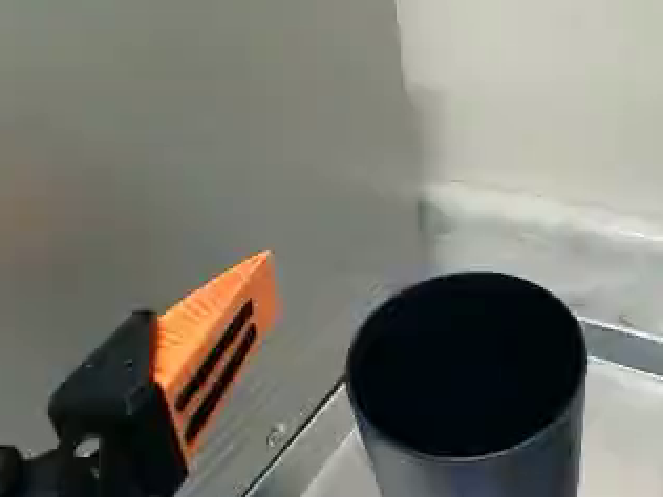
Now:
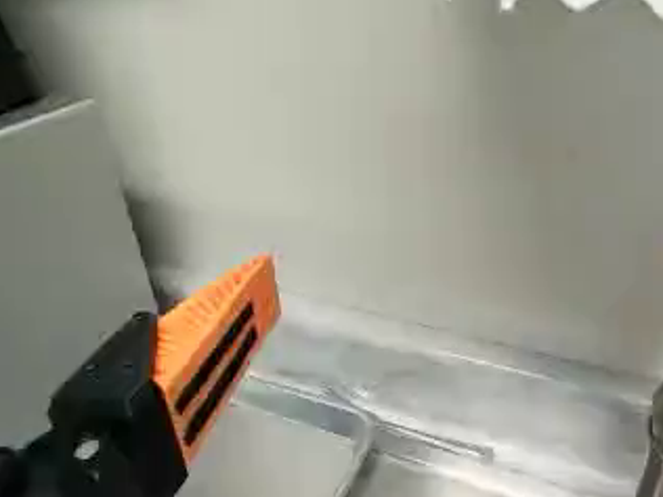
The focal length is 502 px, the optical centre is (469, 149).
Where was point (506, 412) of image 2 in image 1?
out of view
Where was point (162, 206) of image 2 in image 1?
[410, 98]
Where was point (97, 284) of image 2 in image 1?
[377, 157]
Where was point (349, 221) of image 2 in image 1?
out of view
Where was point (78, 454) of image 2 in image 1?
on the gripper
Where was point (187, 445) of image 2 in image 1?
on the gripper
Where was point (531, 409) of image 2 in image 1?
out of view
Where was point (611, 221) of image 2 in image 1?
out of view
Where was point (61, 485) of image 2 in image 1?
on the gripper
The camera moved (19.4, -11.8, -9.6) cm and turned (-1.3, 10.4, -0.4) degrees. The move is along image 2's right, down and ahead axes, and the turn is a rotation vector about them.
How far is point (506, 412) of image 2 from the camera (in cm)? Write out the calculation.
Same point in image 1: out of view, so can't triangulate
Depth by eye ≈ 47.3 cm
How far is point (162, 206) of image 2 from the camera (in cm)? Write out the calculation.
Same point in image 1: (410, 98)
Lens distortion: small
Without the rotation = (410, 98) rotated by (1.3, -10.4, 0.4) degrees = (315, 83)
Disparity in x = 315 − 162 = 153 px
Pixels from centre = 315 − 469 = -154 px
Depth = (focal length × move right − pixels from centre × move ahead) ÷ disparity = (502 × 19.4 − (-154) × (-9.6)) ÷ 153 = (9738.8 − 1478.4) ÷ 153 = 8260.4 ÷ 153 = 54.0 cm
